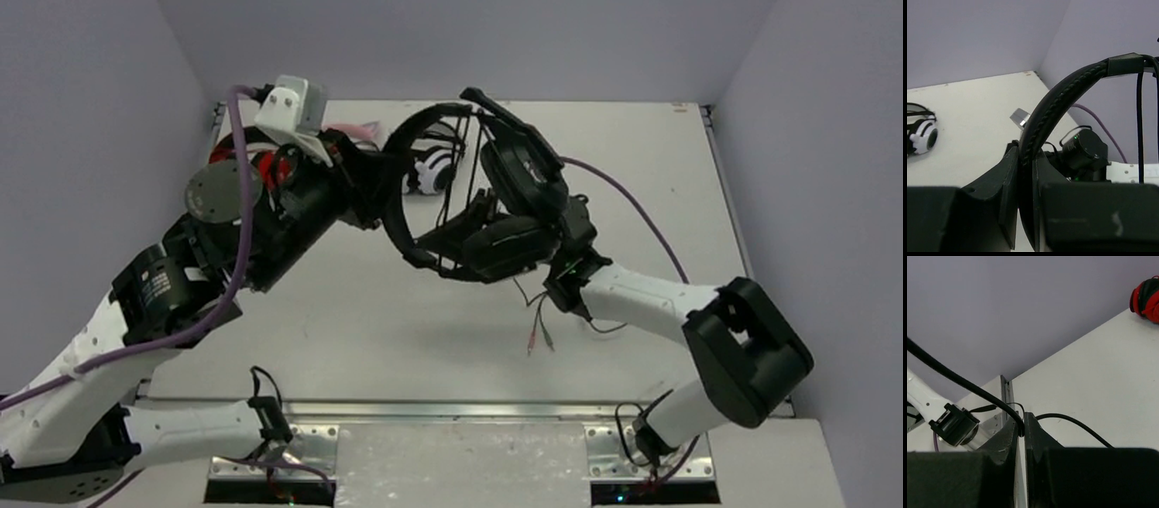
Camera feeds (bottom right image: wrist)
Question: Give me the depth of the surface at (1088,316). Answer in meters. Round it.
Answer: about 0.66 meters

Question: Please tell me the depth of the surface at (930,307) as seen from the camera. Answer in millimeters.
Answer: about 580 millimeters

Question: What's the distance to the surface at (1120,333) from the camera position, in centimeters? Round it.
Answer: about 56 centimeters

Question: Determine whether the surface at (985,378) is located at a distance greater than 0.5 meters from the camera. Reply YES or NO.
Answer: YES

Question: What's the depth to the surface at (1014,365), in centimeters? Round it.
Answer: about 73 centimeters

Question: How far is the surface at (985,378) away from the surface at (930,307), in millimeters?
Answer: about 292 millimeters

